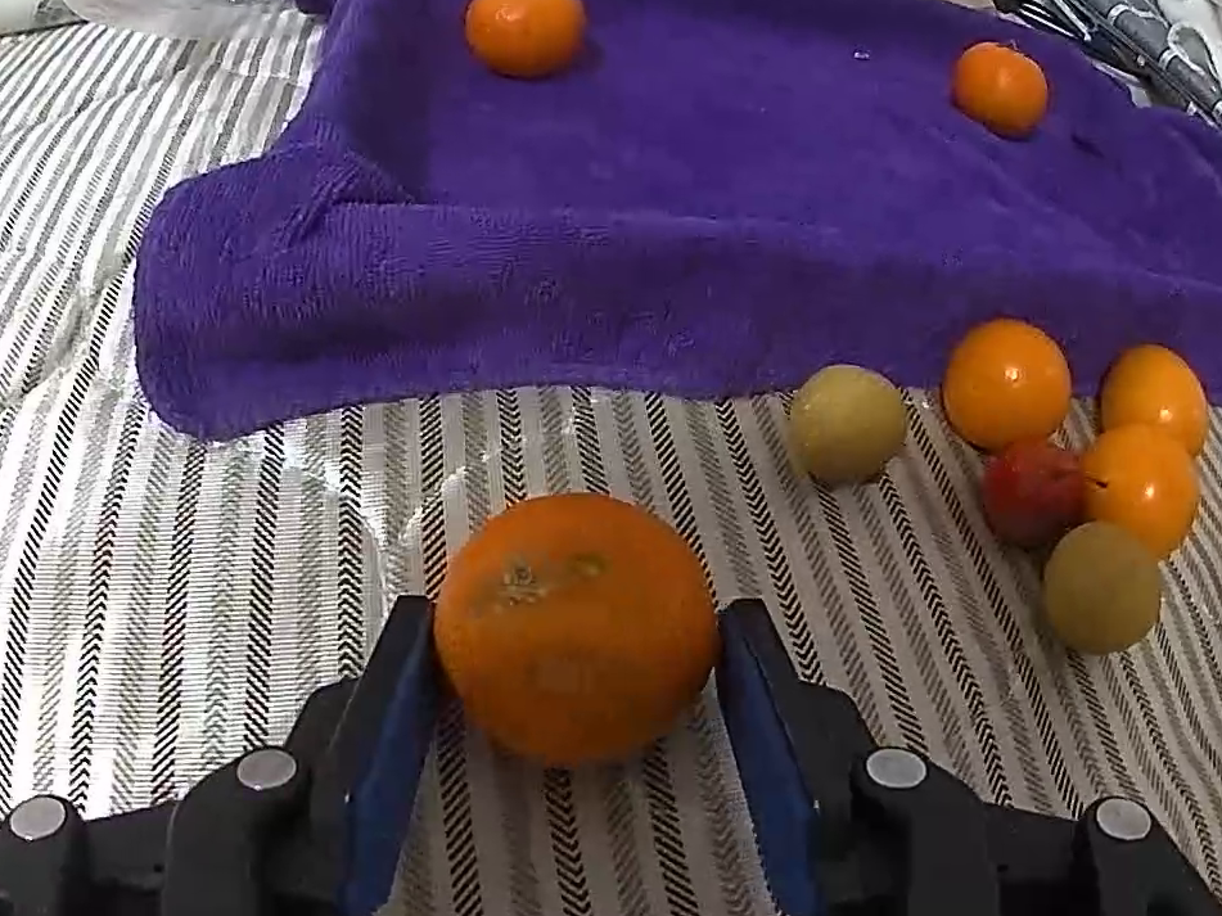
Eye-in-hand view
(1) In this photo, which edge of the small red fruit at (x=1031, y=491) faces toward the tangerine at (x=575, y=613): left or right? Format: JSON
Solution: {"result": "left"}
(2) If the two objects were slid sideways until they lined up along the camera's line of sight, which would be blocked from view, the tangerine at (x=575, y=613) or the small red fruit at (x=1031, y=491)? Format: JSON
Solution: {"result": "the small red fruit"}
(3) Would a student be correct in claiming the camera is closer to the small red fruit at (x=1031, y=491) than to the tangerine at (x=575, y=613)? Format: JSON
Solution: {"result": "no"}
(4) Sliding the small red fruit at (x=1031, y=491) away from the tangerine at (x=575, y=613)? Push it left or right, as the camera sees it? Format: JSON
Solution: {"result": "right"}
